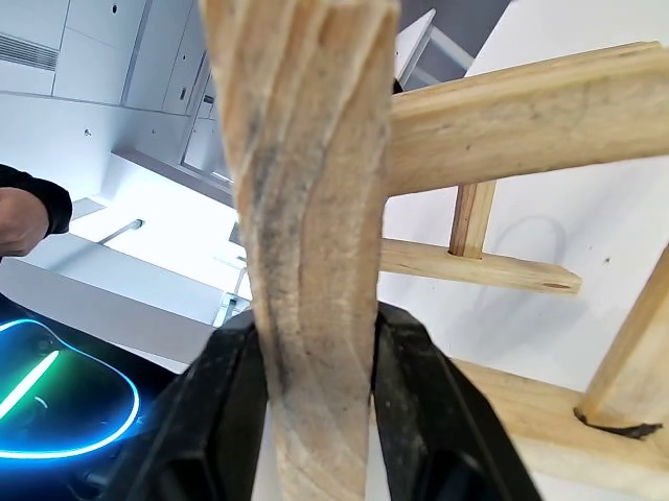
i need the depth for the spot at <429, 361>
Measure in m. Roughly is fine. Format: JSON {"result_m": 0.07}
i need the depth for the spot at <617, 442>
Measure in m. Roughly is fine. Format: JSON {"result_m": 0.10}
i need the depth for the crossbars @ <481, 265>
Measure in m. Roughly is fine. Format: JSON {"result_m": 0.22}
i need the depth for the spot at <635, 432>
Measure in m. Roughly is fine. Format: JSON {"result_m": 0.10}
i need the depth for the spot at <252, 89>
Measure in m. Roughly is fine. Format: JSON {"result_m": 0.06}
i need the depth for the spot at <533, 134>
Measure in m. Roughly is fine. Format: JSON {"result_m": 0.08}
